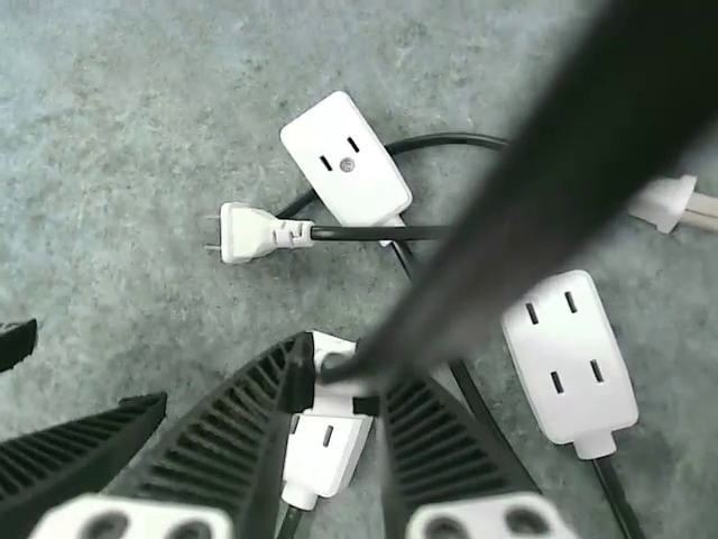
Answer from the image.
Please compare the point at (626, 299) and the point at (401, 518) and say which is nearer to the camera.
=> the point at (401, 518)
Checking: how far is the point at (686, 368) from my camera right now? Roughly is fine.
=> 7 inches
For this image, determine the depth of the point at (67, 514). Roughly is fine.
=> 3 inches
